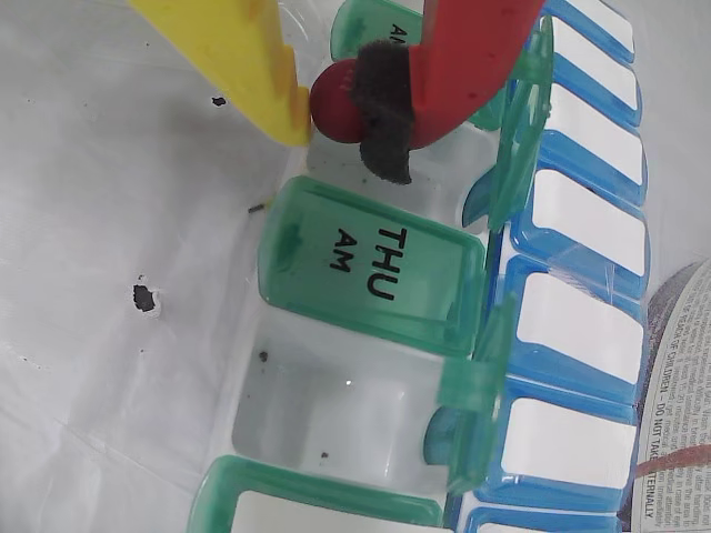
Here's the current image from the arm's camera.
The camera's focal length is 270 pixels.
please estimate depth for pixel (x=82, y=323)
Its depth is about 11.2 centimetres.

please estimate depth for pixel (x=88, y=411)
Its depth is about 10.8 centimetres.

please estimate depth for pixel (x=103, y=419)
Its depth is about 10.9 centimetres.

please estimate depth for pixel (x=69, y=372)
Its depth is about 10.8 centimetres.

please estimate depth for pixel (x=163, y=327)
Its depth is about 11.9 centimetres.

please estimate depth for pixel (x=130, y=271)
Its depth is about 11.9 centimetres.

